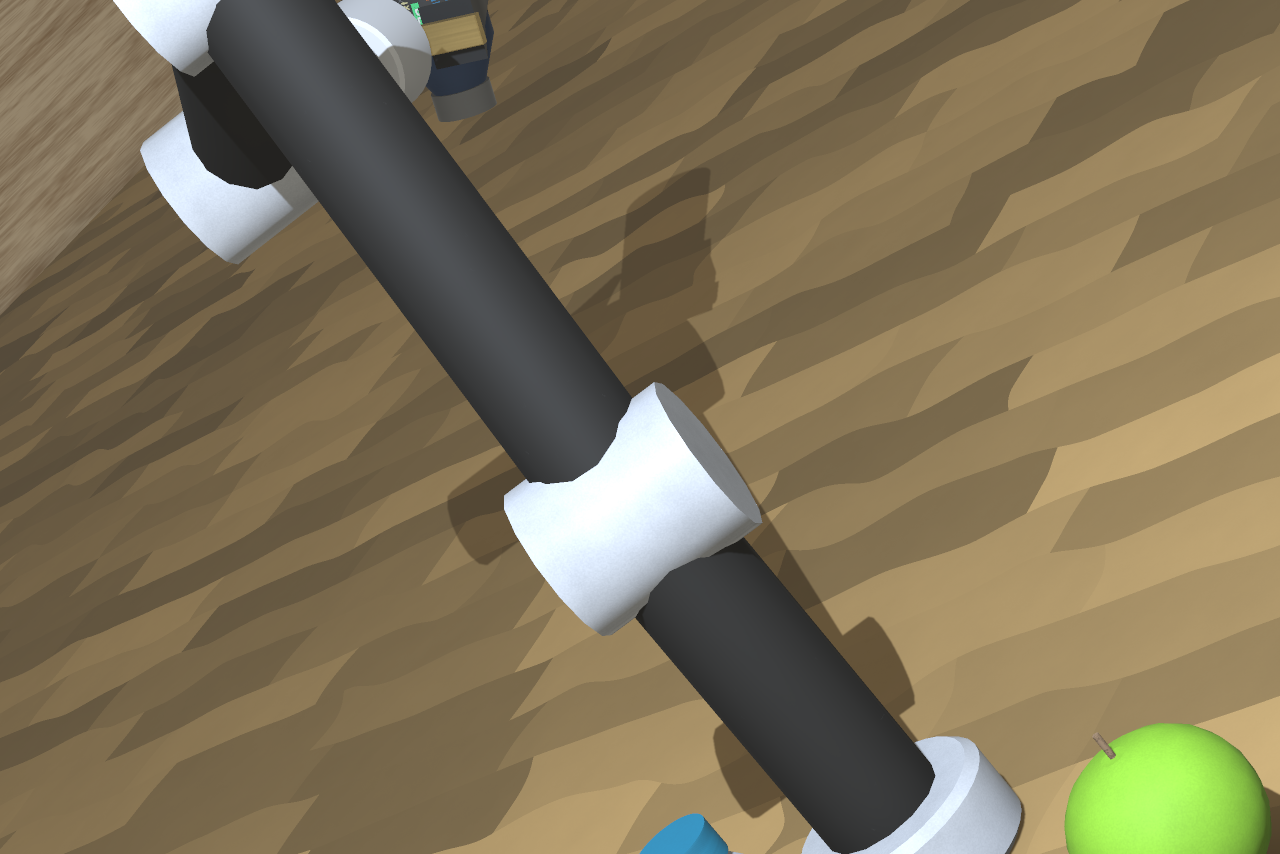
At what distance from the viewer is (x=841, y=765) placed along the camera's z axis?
4.128ft

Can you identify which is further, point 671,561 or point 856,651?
point 856,651

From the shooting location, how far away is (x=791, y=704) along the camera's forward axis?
1250mm

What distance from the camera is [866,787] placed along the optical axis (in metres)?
1.26

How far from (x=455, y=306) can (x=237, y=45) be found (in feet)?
0.41

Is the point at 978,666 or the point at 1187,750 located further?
the point at 978,666

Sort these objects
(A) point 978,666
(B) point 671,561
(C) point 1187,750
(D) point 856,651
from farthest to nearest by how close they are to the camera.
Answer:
(D) point 856,651 > (A) point 978,666 > (B) point 671,561 > (C) point 1187,750

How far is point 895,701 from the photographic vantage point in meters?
1.46

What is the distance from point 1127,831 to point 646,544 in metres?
0.21

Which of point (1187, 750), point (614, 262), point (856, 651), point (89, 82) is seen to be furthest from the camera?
point (89, 82)

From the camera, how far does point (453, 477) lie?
7.312ft

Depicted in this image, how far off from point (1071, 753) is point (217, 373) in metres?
1.83

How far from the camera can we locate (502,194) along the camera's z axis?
2.85 meters

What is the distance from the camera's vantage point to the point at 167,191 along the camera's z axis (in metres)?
1.41

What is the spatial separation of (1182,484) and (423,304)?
1.240 ft

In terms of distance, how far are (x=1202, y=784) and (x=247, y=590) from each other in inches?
52.03

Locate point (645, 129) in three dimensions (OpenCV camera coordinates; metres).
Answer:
(0.004, -0.236, 2.685)

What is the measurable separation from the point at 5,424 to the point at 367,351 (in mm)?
1001

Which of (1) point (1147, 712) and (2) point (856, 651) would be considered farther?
(2) point (856, 651)

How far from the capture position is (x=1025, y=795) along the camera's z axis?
130.3 cm

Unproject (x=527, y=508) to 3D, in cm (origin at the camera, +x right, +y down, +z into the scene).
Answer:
(-4.1, 3.0, 123.3)

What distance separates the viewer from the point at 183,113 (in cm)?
142.9

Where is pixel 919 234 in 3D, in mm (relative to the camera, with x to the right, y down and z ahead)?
(163, -112, 1976)
